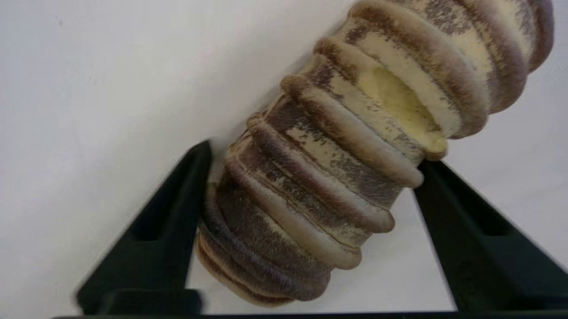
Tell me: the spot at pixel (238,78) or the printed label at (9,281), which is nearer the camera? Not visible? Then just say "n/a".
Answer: n/a
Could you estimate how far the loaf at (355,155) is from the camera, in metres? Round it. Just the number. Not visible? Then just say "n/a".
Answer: 0.08
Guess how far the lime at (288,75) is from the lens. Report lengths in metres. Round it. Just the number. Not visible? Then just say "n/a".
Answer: n/a
